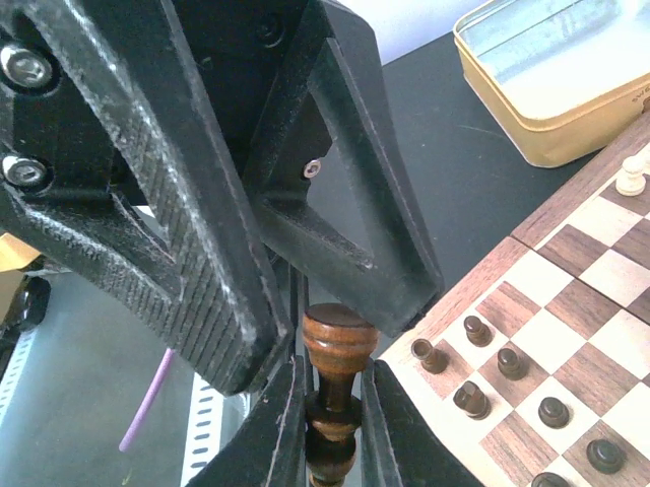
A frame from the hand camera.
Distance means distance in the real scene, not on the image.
Can you estimate how far the point at 43,162 is from the point at 43,324?
65.1 centimetres
Let me check the distance from the point at 196,25 to the point at 186,445.
37.1 centimetres
How much distance separates the camera from the point at 100,445?
41.3 centimetres
Nearer to camera: the point at 43,162, or the point at 43,324?
the point at 43,162
Work out whether the point at 196,25 or the point at 186,445 is the more distant one.
the point at 186,445
How far from the camera would you say the point at 444,237 is?
34.5 centimetres
Report the depth value at the point at 316,292.
38.2 centimetres
